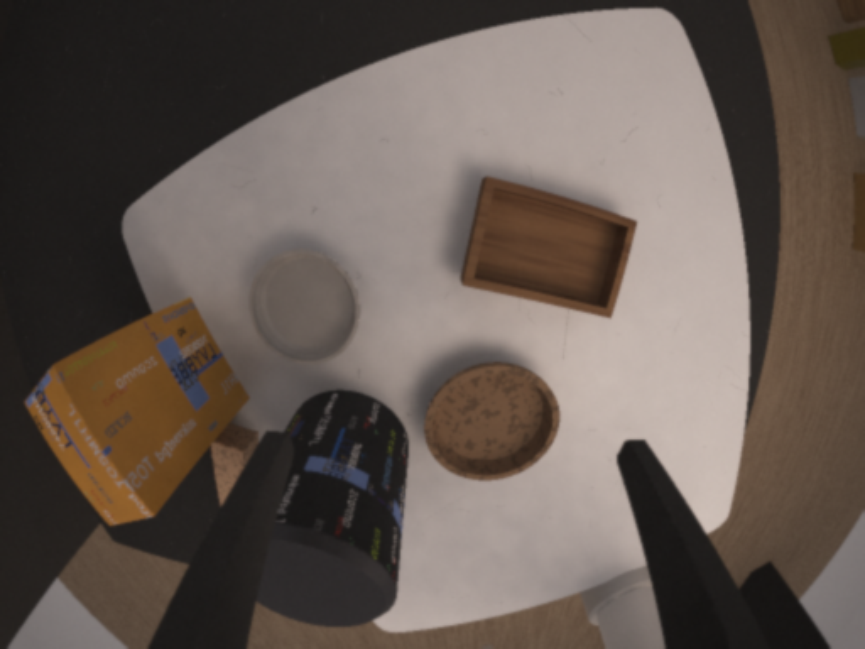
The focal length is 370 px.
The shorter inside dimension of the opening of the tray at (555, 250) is 4.3 centimeters.
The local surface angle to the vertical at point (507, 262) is 90 deg.
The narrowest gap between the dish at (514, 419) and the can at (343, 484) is 1.1 centimeters.
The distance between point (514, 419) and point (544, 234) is 10.7 centimeters.
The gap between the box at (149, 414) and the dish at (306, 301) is 3.8 centimeters.
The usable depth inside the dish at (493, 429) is 1.2 centimeters.
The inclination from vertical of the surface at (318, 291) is 90 deg.
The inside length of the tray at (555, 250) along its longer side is 7.1 centimeters.
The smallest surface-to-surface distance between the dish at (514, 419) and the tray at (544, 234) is 3.6 centimeters.
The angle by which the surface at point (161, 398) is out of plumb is 0 deg.
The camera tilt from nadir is 17 deg.
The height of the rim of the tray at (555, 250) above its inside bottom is 1.2 centimeters.
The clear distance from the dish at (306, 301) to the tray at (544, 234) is 5.1 centimeters.
